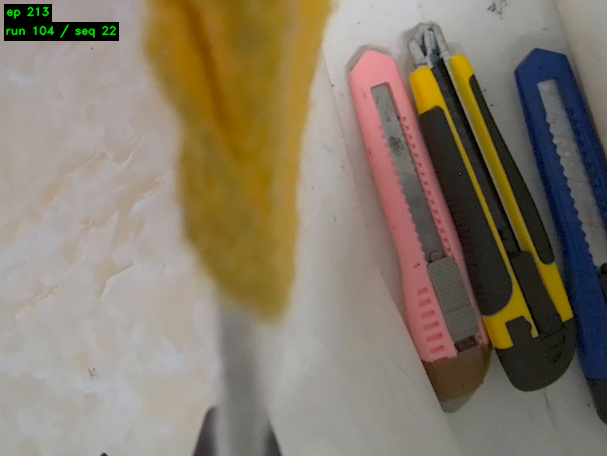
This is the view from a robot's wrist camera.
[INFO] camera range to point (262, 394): 6 inches
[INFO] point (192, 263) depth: 11 inches
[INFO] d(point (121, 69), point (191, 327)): 6 inches
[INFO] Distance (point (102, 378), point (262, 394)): 7 inches
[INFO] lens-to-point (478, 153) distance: 8 inches
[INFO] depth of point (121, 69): 11 inches
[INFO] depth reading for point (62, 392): 12 inches
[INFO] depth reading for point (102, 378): 12 inches
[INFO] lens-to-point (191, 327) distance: 11 inches
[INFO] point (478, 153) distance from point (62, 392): 10 inches
